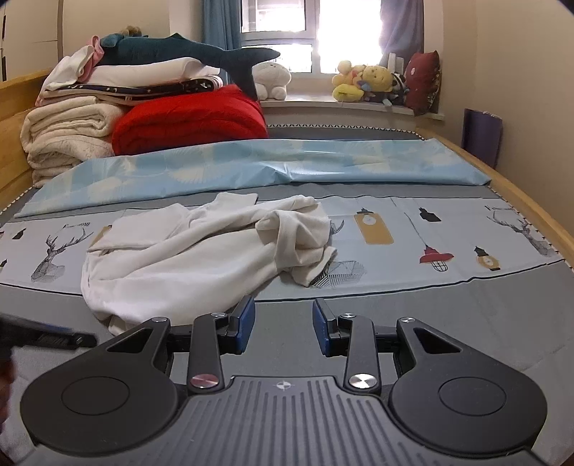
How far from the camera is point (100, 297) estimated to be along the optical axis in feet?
1.098

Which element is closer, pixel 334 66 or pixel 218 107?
pixel 218 107

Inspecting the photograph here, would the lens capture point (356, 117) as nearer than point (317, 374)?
No

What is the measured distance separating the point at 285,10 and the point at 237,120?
175.3 cm

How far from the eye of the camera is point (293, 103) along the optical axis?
1231mm

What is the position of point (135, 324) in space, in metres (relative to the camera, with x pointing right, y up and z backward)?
(-0.196, -0.109, -0.301)

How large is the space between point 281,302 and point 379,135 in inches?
42.64

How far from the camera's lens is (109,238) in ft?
1.644

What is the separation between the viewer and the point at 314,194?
67.2 cm

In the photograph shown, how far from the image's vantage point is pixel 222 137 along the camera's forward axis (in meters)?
0.822

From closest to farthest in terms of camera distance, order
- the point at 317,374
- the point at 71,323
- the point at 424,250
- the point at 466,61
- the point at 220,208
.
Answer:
the point at 317,374 → the point at 71,323 → the point at 424,250 → the point at 220,208 → the point at 466,61

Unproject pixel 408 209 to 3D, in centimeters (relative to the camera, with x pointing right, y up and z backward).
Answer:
(30.0, 7.9, -60.4)

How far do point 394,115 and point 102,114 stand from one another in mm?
1382

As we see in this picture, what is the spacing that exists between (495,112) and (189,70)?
57.07 inches

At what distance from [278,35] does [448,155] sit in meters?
1.795

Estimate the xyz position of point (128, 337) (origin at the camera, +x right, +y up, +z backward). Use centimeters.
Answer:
(-5.1, -3.2, -7.3)

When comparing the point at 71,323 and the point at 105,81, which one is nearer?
the point at 71,323

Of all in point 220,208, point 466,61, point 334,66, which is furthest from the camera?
point 334,66

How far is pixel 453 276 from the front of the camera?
0.410 metres

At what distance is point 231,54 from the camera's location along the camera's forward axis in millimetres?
830

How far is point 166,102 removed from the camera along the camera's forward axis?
0.777 metres

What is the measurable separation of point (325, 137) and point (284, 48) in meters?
1.375

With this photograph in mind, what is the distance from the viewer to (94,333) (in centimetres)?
32.3
